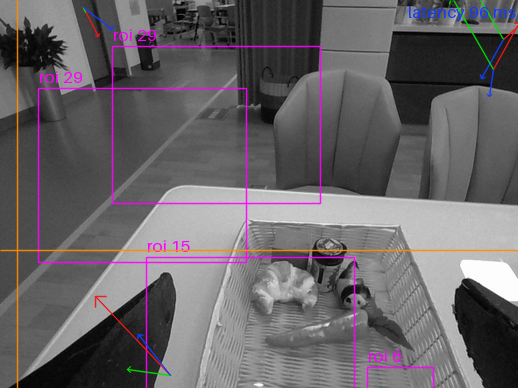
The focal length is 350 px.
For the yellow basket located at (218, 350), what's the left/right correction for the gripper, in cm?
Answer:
left: 7.9
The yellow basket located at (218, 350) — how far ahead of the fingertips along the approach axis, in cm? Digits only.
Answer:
19.3
